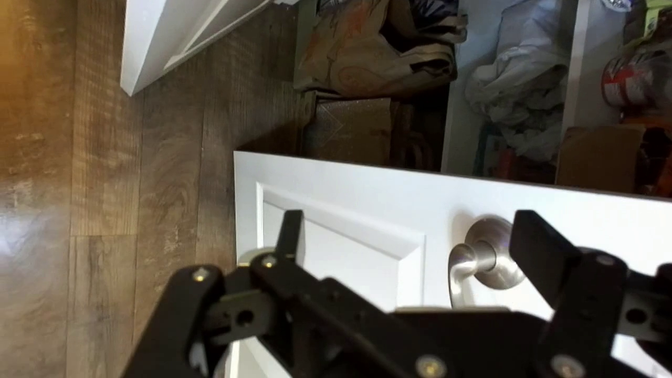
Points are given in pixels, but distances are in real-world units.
point-to-point distance point (654, 104)–point (244, 163) ... 88.6 cm.
range to point (518, 90) ... 82.5 cm.
camera-to-point (244, 163) distance ... 107.1 cm.
